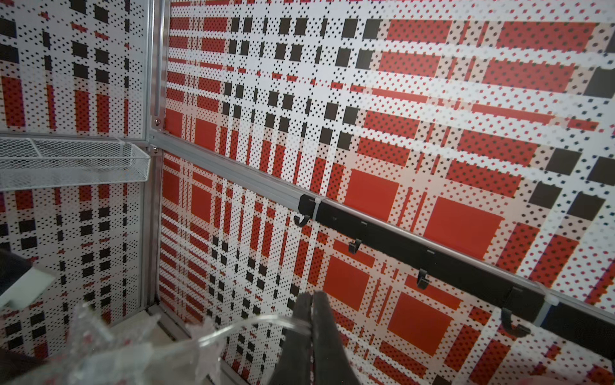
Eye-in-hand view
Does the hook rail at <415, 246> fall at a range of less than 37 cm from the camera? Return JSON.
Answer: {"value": true}
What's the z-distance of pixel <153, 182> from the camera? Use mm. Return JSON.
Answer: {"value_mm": 550}
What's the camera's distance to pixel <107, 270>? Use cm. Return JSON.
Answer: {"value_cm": 54.4}
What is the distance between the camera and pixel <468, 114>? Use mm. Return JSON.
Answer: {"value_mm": 245}
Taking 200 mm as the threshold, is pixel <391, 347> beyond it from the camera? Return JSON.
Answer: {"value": true}
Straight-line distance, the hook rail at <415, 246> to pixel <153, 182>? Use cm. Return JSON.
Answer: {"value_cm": 60.7}
